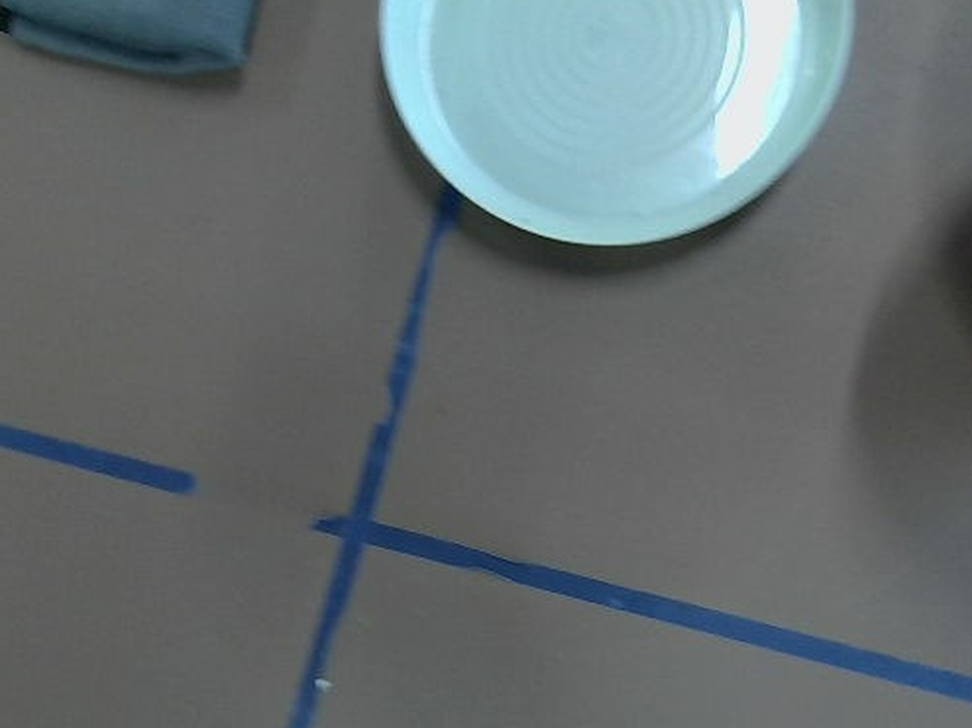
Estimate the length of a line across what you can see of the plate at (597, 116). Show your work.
Real size ~ 17.2 cm
Opposite edges: (401, 117), (823, 117)
Apparent size = 823 - 401 = 422 px
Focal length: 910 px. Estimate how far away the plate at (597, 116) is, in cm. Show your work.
Distance from the camera = focal length * real size / apparent size = 910 * 17.2 / 422 = 37.1 cm
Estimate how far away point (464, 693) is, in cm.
38.1
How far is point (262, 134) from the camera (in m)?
0.389
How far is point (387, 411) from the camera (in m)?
0.385
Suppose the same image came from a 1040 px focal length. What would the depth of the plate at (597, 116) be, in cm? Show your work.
Distance from the camera = focal length * real size / apparent size = 1040 * 17.2 / 422 = 42.4 cm
